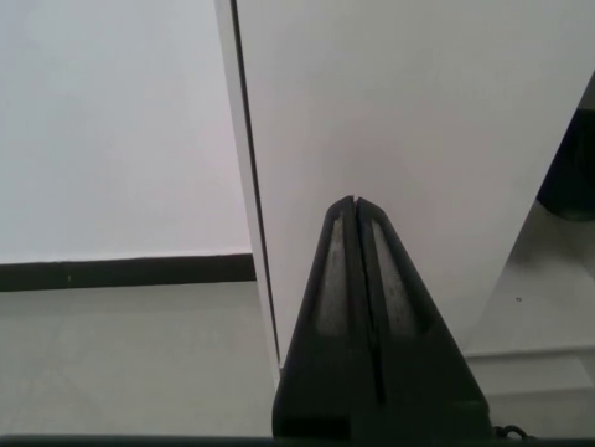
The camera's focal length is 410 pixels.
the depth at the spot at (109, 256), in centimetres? 73.1 cm
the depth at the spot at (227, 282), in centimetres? 77.2 cm
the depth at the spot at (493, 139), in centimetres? 29.0 cm
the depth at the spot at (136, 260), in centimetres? 73.5 cm
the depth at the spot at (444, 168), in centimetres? 30.5 cm
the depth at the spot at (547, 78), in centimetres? 26.0 cm
